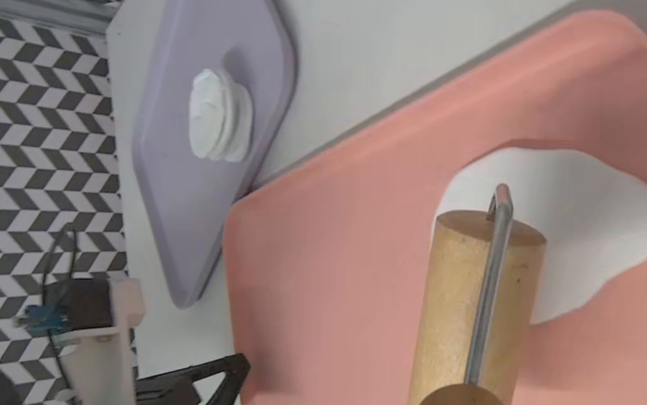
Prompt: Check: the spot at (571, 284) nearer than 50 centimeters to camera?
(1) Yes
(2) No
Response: (1) Yes

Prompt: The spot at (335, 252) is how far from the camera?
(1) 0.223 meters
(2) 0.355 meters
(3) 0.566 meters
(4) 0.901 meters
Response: (2) 0.355 meters

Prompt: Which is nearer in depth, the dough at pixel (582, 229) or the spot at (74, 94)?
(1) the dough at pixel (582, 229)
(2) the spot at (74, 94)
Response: (1) the dough at pixel (582, 229)

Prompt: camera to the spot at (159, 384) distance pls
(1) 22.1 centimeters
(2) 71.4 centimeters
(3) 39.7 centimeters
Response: (3) 39.7 centimeters

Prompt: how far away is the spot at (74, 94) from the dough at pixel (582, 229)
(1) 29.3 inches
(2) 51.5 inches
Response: (1) 29.3 inches

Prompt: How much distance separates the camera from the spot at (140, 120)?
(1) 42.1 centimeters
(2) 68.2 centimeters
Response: (2) 68.2 centimeters

